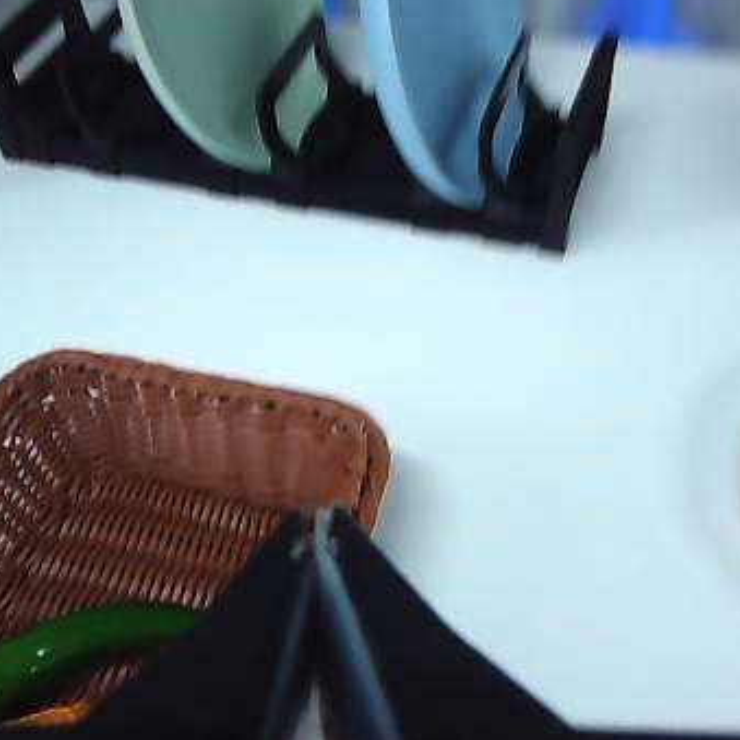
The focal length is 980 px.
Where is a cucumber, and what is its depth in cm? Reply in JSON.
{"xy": [38, 662], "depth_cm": 39.0}
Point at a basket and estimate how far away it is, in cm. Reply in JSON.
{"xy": [125, 503], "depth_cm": 47.7}
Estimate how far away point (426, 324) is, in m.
0.57
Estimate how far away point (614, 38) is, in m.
0.61
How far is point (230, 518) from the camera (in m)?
0.47
